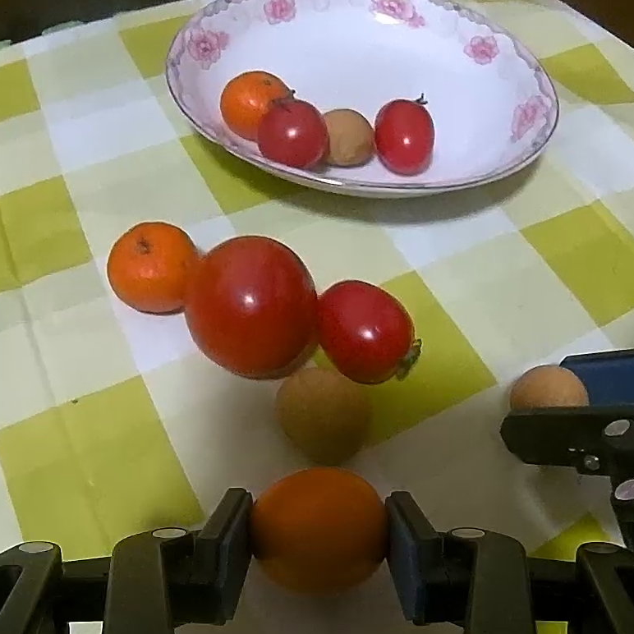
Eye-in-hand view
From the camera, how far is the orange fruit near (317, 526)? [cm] 13.3 cm
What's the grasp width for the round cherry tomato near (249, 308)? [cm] 4.0 cm
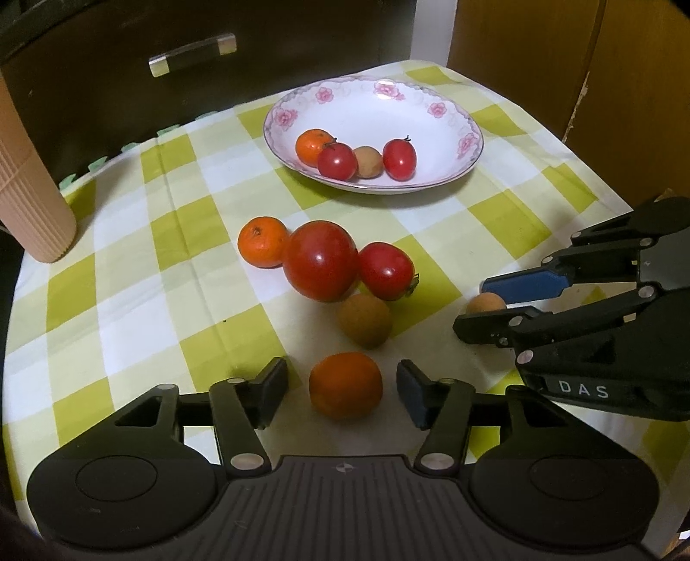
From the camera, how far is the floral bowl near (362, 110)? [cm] 28.4 cm
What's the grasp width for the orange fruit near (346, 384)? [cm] 3.2 cm
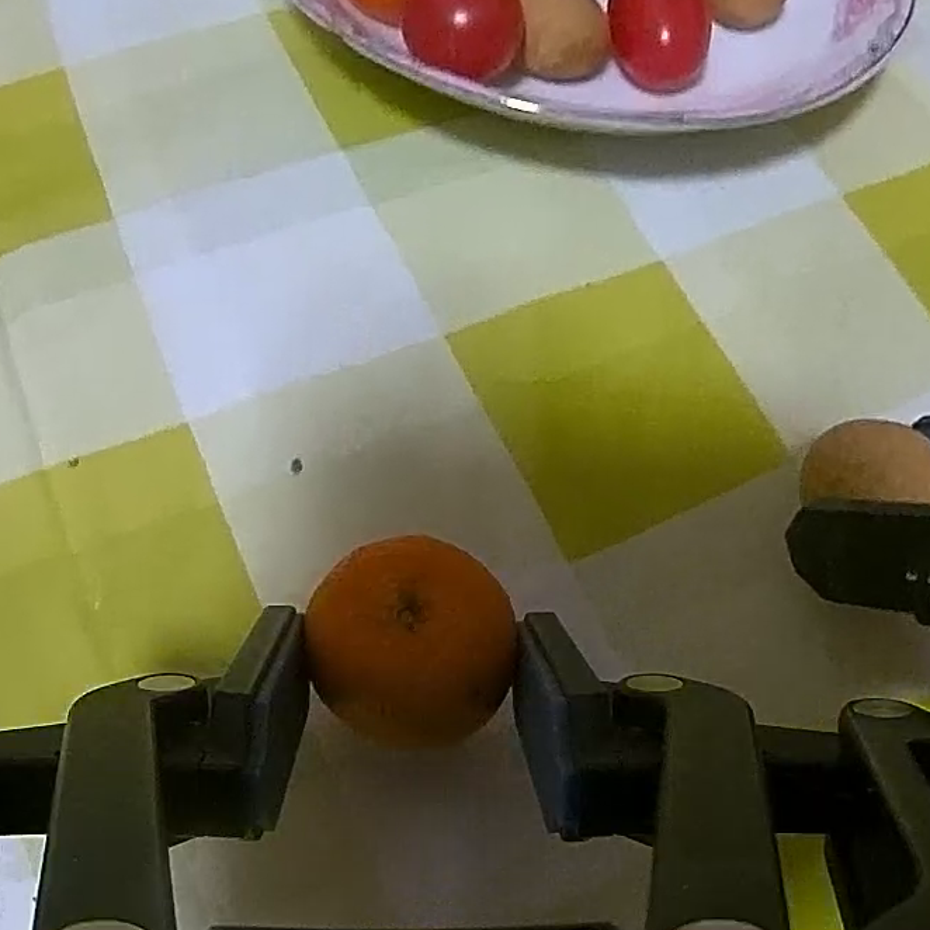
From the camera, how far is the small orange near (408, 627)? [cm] 13.6 cm
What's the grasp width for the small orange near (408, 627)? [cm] 2.8 cm
